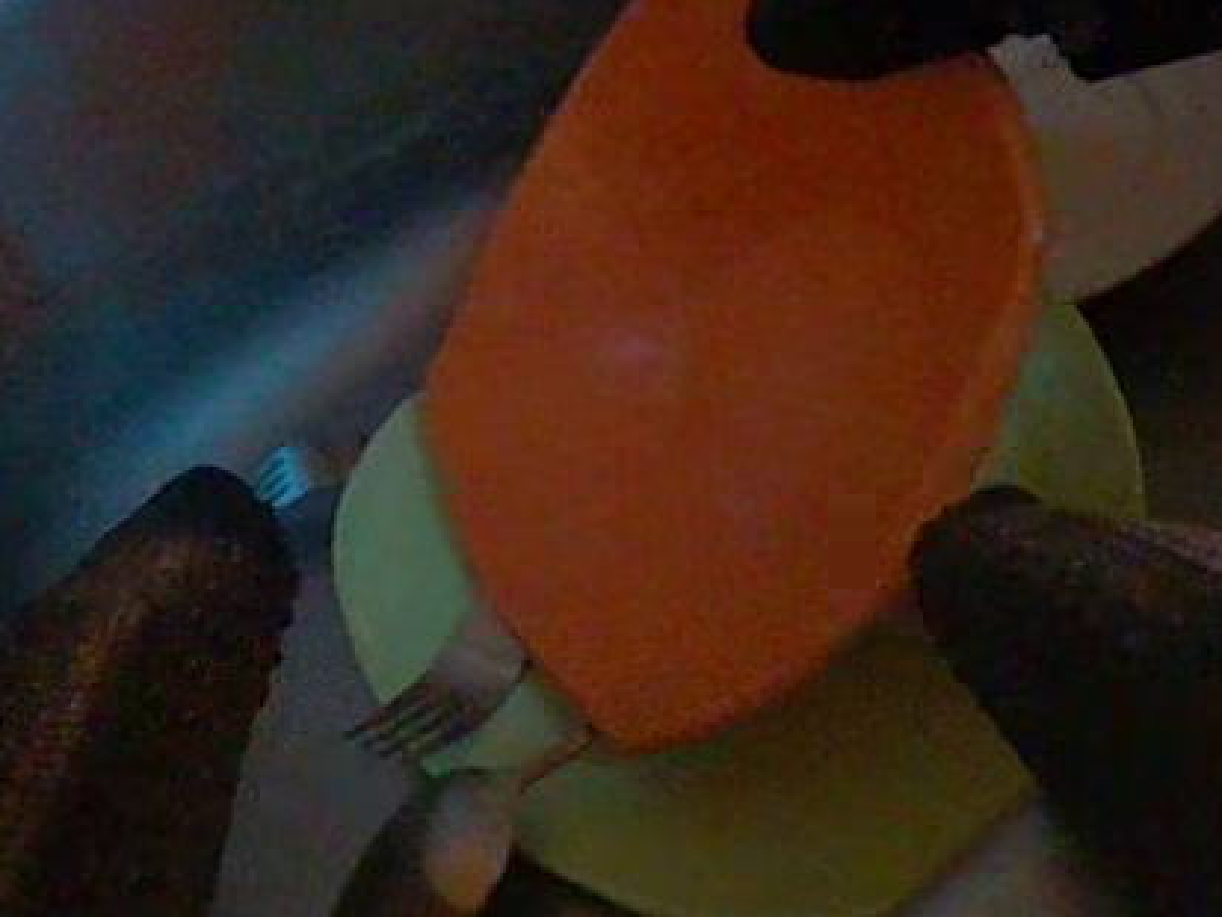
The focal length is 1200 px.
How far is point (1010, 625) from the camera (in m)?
0.093
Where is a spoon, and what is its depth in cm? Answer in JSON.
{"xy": [421, 882], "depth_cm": 30.0}
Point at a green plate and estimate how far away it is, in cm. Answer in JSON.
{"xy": [732, 853], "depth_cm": 29.0}
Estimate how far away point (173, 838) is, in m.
0.078
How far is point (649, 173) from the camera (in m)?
0.322
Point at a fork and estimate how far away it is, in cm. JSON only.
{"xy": [474, 670], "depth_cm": 33.8}
